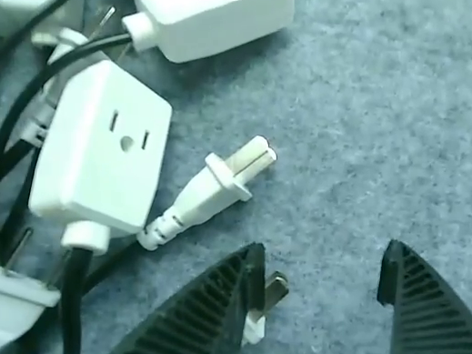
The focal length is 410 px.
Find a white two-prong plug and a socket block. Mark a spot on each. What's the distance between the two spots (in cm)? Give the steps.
White two-prong plug: at (223, 180), depth: about 12.7 cm
Socket block: at (99, 148), depth: about 11.4 cm
Offset in the image plane: about 3.3 cm
Depth offset = 12.7 - 11.4 = 1.3 cm
Distance = sqrt(offset in the image plane^2 + depth offset^2) = sqrt(3.3^2 + 1.3^2) = 3.5 cm
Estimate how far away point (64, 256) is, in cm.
13.6
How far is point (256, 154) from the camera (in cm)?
13.2
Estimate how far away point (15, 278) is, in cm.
12.4
